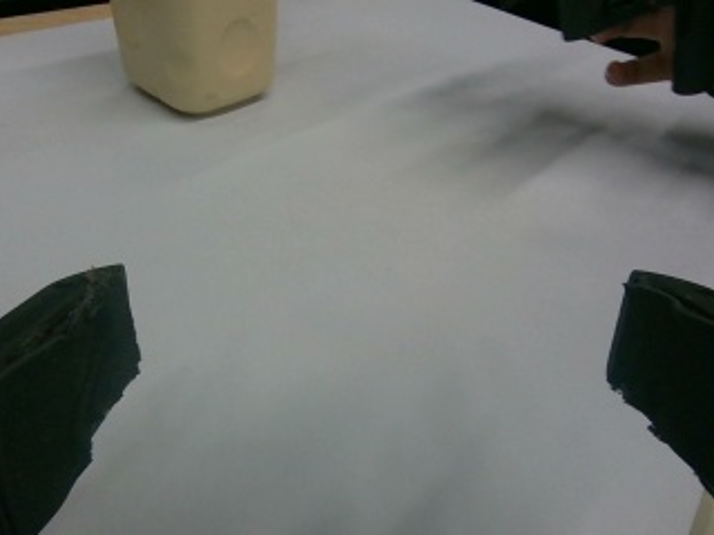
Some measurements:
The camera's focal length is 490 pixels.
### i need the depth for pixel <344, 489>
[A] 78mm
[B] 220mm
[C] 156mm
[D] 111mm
[C] 156mm

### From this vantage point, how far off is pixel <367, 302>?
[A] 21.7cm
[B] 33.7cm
[A] 21.7cm

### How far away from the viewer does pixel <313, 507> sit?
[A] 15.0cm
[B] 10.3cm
[A] 15.0cm

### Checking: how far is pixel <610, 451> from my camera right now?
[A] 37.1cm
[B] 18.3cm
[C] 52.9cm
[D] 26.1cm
[B] 18.3cm

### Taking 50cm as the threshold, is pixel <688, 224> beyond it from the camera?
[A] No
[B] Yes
[A] No

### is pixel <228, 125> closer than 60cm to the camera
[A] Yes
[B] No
[A] Yes

